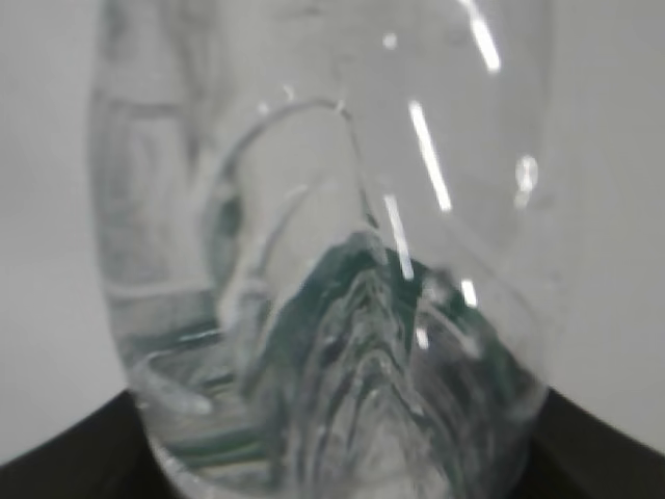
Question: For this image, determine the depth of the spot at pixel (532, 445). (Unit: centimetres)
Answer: 7.1 centimetres.

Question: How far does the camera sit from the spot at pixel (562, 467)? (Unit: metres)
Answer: 0.064 metres.

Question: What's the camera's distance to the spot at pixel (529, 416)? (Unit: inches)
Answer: 3.2 inches.

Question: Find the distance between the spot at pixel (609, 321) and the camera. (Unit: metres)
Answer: 0.313 metres.

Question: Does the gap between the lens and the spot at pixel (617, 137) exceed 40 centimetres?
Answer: No.

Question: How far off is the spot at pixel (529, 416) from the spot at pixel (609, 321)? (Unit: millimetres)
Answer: 271 millimetres.

